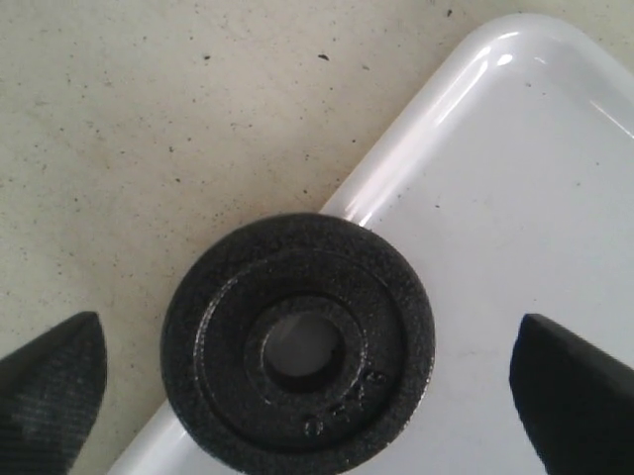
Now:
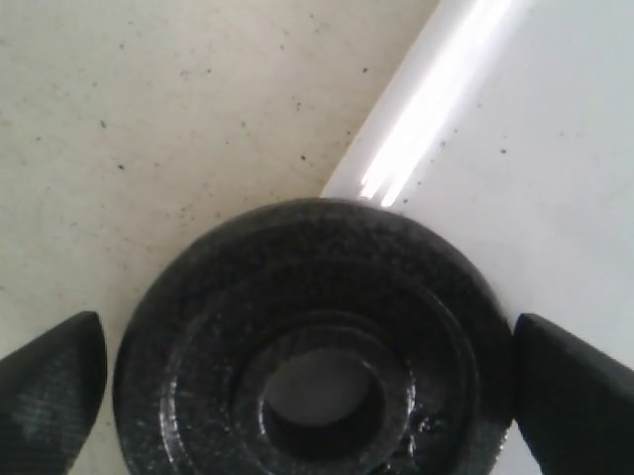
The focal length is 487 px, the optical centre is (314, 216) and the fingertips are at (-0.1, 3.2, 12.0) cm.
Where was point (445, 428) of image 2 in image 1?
[384, 382]
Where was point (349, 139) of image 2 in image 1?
[337, 183]
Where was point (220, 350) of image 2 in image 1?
[240, 306]
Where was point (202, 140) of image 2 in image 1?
[238, 169]
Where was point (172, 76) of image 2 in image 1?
[225, 125]
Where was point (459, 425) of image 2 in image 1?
[393, 381]
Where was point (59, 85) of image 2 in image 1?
[145, 119]
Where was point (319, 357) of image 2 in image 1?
[306, 319]
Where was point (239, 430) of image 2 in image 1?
[245, 362]
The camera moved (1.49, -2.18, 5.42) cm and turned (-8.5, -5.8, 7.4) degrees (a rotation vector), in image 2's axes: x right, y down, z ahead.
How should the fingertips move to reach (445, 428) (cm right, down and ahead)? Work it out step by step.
In image 1: (384, 382)
Lens distortion: small
Without the rotation = (384, 382) rotated by (8.5, 5.8, -7.4) degrees = (448, 294)
Shift in y = 294 - 428 = -134 px
Pixels from centre = 294 - 216 = 78 px
Depth = (focal length * move down - pixels from centre * move ahead) / shift = (487 * (-2.18) - 78 * 5.42) / (-134) = (-1061.66 - 422.76) / (-134) = -1484.42 / (-134) = 11.1 cm
Right of the camera = (x - centre x) * depth / focal length = (445 - 314) * 11.1 / 487 = 3.0 cm
Down from the camera = (y - centre y) * depth / focal length = (428 - 216) * 11.1 / 487 = 4.8 cm
Offset = (right, down, depth) - fingertips = (3.0, 4.8, 11.1) - (-0.1, 3.2, 12.0) = (3.1, 1.6, -0.9) cm
Between the fingers? maybe
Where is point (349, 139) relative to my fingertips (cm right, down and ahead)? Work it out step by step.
In image 1: (337, 183)
Lens distortion: small
Without the rotation = (337, 183) rotated by (8.5, 5.8, -7.4) degrees = (378, 103)
Shift in y = 103 - 139 = -36 px
Pixels from centre = 103 - 216 = -113 px
Depth = (focal length * move down - pixels from centre * move ahead) / shift = (487 * (-2.18) - (-113) * 5.42) / (-36) = (-1061.66 - (-612.46)) / (-36) = -449.2 / (-36) = 12.5 cm
Right of the camera = (x - centre x) * depth / focal length = (349 - 314) * 12.5 / 487 = 0.9 cm
Down from the camera = (y - centre y) * depth / focal length = (139 - 216) * 12.5 / 487 = -2.0 cm
Offset = (right, down, depth) - fingertips = (0.9, -2.0, 12.5) - (-0.1, 3.2, 12.0) = (1.0, -5.2, 0.5) cm
Between the fingers? no
